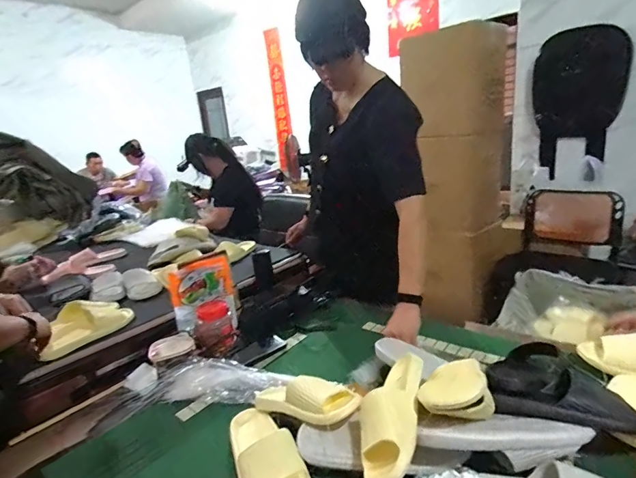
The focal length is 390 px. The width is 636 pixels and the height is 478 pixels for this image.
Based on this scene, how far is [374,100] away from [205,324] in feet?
2.460

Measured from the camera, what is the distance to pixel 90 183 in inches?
83.61

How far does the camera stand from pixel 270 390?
815 mm

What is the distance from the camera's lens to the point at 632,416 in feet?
1.926

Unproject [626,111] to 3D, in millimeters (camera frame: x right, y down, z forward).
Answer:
(1503, -619, 1898)

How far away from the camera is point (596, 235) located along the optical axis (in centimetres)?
180.8

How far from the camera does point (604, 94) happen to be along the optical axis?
193.4cm

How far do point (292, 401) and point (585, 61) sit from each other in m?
2.169

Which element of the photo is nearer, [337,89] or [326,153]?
[337,89]

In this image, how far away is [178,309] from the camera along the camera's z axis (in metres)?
1.085

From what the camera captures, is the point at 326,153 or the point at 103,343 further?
the point at 326,153

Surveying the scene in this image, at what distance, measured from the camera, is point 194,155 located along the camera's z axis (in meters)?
2.024

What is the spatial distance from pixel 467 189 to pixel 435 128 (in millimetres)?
389

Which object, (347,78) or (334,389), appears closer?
(334,389)

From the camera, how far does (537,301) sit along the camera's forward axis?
1.187m

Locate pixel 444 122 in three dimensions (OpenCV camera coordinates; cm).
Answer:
(65.7, -60.4, 202.5)

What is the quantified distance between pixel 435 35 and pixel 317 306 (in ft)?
4.653

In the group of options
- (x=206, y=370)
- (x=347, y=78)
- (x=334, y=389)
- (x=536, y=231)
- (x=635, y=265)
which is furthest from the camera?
(x=536, y=231)

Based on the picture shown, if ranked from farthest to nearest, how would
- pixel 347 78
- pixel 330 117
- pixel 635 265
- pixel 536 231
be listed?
pixel 536 231, pixel 635 265, pixel 330 117, pixel 347 78

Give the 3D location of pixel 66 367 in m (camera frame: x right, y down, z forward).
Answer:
(-0.594, 0.302, 0.922)

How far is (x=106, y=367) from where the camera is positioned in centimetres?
97.0

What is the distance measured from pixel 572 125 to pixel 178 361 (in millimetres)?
2186

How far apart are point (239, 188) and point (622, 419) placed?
1.798m
